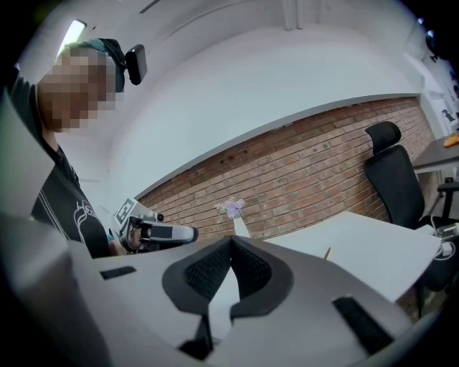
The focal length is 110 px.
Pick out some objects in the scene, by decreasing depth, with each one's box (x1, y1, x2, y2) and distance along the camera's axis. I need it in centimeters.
- white vase: [233, 217, 250, 237]; 62.8 cm
- purple flower: [216, 197, 245, 219]; 60.6 cm

